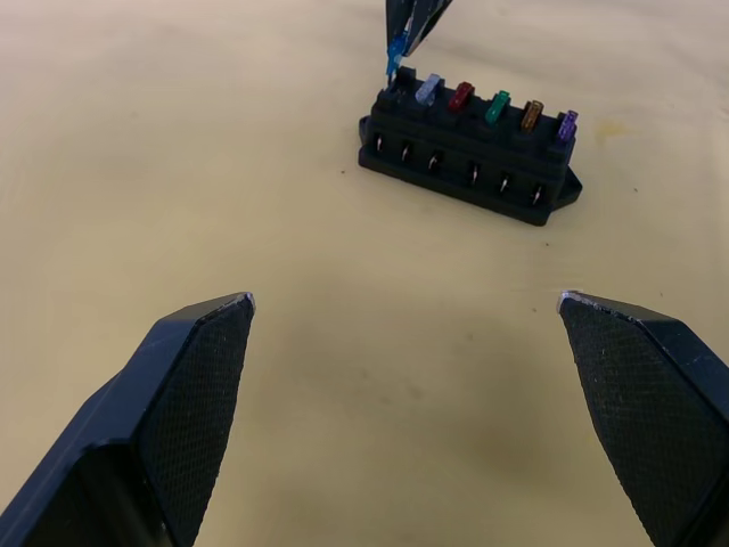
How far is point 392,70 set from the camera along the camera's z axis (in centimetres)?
21.6

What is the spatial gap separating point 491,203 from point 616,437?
0.478 ft

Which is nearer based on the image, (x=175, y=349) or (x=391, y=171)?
(x=175, y=349)

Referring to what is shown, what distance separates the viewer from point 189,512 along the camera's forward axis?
0.224 feet

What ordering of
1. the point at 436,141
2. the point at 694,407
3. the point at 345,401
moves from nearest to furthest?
the point at 694,407 → the point at 345,401 → the point at 436,141

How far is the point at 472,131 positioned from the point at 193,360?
0.17 metres

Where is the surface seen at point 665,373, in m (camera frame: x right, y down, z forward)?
(0.045, 0.015, 0.067)

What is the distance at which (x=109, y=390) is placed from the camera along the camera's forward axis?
62mm

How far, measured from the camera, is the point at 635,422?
7.5 centimetres

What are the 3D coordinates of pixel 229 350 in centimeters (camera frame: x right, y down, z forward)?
(-2.7, 1.5, 8.8)

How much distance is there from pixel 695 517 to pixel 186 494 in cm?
7.3

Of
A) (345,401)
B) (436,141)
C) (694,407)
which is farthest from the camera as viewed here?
(436,141)

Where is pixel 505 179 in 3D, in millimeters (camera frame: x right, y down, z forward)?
(63, -42, 205)

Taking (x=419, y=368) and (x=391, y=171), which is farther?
(x=391, y=171)

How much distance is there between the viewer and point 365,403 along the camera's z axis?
0.463 ft

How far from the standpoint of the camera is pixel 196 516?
0.07 m

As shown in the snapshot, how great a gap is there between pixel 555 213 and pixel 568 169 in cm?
2.5

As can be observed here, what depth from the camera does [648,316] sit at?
0.255 ft

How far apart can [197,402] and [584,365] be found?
0.249ft

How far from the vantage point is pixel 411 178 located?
0.22 meters

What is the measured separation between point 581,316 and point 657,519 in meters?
0.04

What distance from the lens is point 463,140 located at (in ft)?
0.67

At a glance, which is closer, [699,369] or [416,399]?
[699,369]
